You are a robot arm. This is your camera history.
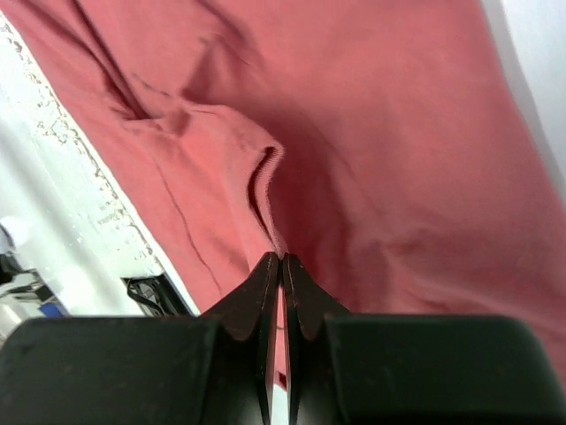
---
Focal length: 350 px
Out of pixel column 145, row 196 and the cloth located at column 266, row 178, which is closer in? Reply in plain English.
Between pixel column 145, row 196 and the cloth located at column 266, row 178, the lens is nearest to the cloth located at column 266, row 178.
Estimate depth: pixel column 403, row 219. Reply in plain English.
The distance between the lens and pixel column 403, row 219 is 16.6 centimeters.
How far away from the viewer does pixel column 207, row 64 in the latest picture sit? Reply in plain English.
The distance from the camera to pixel column 207, row 64 in the latest picture comes out to 18.8 centimeters.
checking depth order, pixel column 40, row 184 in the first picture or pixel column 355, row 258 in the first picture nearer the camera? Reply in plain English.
Between pixel column 40, row 184 in the first picture and pixel column 355, row 258 in the first picture, the one closer to the camera is pixel column 355, row 258 in the first picture.
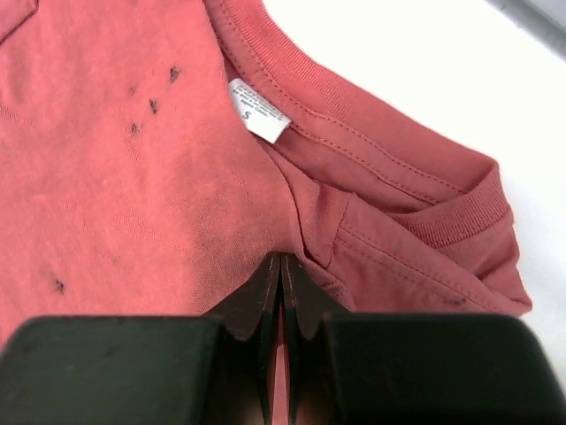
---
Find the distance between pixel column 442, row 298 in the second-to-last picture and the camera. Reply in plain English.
Pixel column 442, row 298 in the second-to-last picture sits 17.4 centimeters from the camera.
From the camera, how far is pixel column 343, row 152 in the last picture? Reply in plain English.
The distance between the lens and pixel column 343, row 152 in the last picture is 13.8 centimeters.
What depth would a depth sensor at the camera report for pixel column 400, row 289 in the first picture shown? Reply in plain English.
The depth at pixel column 400, row 289 in the first picture shown is 18.7 centimeters.
